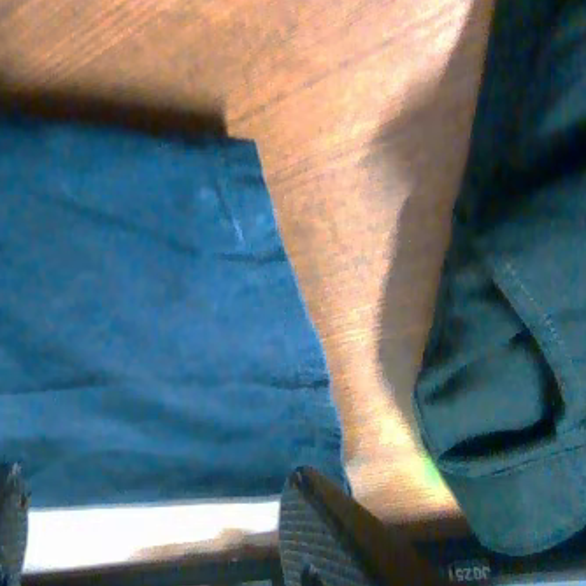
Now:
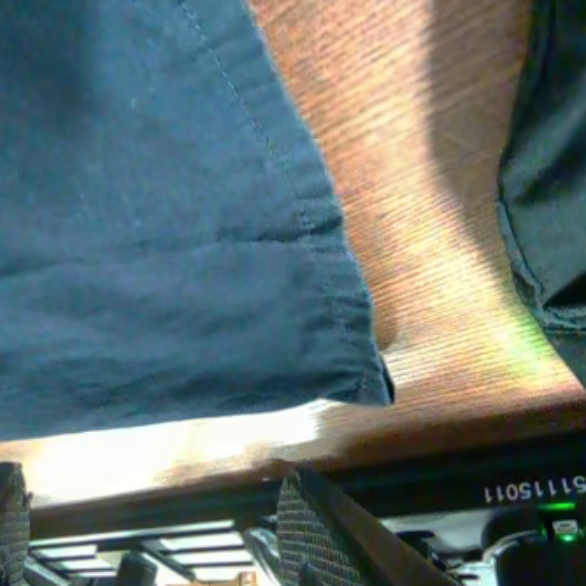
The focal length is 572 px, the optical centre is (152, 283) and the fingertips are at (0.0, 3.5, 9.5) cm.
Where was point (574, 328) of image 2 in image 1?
[453, 474]
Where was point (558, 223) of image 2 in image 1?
[446, 415]
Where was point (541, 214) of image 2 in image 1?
[436, 409]
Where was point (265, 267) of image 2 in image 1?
[273, 402]
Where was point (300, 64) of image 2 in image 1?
[310, 302]
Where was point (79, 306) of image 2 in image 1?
[130, 414]
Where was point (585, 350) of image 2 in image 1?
[459, 487]
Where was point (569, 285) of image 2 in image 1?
[451, 449]
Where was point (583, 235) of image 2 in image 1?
[460, 423]
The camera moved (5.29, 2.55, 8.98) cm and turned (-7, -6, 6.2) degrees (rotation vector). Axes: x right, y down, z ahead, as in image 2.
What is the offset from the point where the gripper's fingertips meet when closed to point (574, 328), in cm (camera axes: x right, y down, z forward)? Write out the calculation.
Match in image 1: (453, 474)
Lens distortion: too large to triangulate
Estimated depth ≈ 14.8 cm
Right of the camera ≈ 11.1 cm
Down from the camera ≈ 1.2 cm
Offset = (right, down, depth) - fingertips = (11.1, 1.2, 14.8) - (0.0, 3.5, 9.5) = (11.1, -2.3, 5.3) cm
Would closing now pinch that exact spot? no
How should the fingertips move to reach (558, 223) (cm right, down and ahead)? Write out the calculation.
Match in image 1: (446, 415)
Lens distortion: small
Without the rotation = (446, 415) rotated by (7, 6, -6.2) degrees = (530, 312)
Shift in y = 312 - 223 = 89 px
Pixels from centre = 312 - 283 = 29 px
Depth = (focal length · move down - pixels from centre · move ahead) / shift = (572 · 2.55 - 29 · 8.98) / 89 = (1458.6 - 260.42) / 89 = 1198.18 / 89 = 13.5 cm
Right of the camera = (x - centre x) · depth / focal length = (558 - 152) · 13.5 / 572 = 9.6 cm
Down from the camera = (y - centre y) · depth / focal length = (223 - 283) · 13.5 / 572 = -1.4 cm
Offset = (right, down, depth) - fingertips = (9.6, -1.4, 13.5) - (0.0, 3.5, 9.5) = (9.6, -4.9, 4.0) cm
Would closing now pinch that exact spot? no
